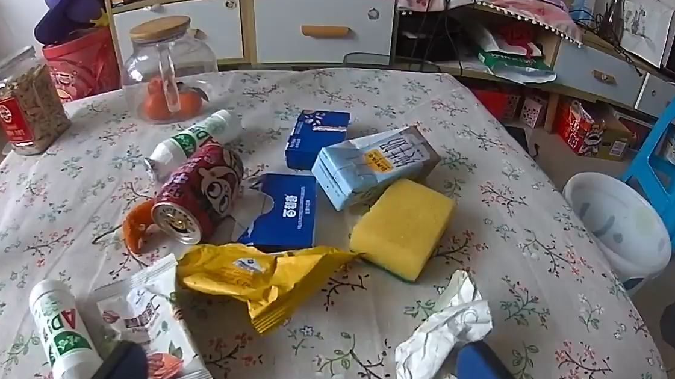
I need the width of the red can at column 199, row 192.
5.7 centimeters.

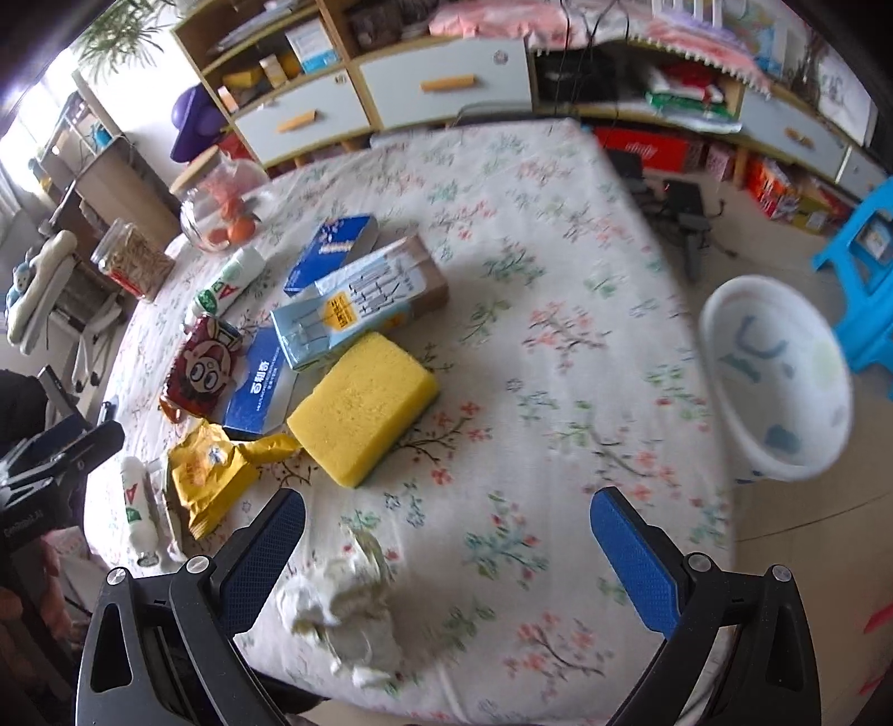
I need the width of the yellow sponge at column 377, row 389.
8.5 centimeters.

